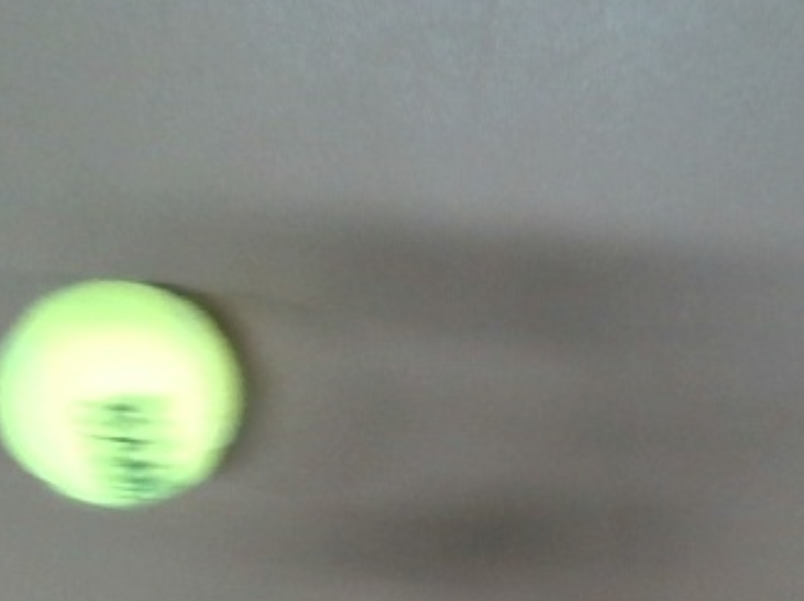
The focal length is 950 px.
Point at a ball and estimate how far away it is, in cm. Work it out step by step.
Position in the image: (116, 394)
Edge pixels: (116, 282), (116, 506)
Size in pixels = 506 - 282 = 224 px
Physical size: about 7.0 cm
Distance = focal length * physical size / size in pixels = 950 * 7.0 / 224 = 29.7 cm
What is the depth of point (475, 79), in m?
0.287
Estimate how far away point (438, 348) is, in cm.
31.6
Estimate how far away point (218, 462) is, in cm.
33.0
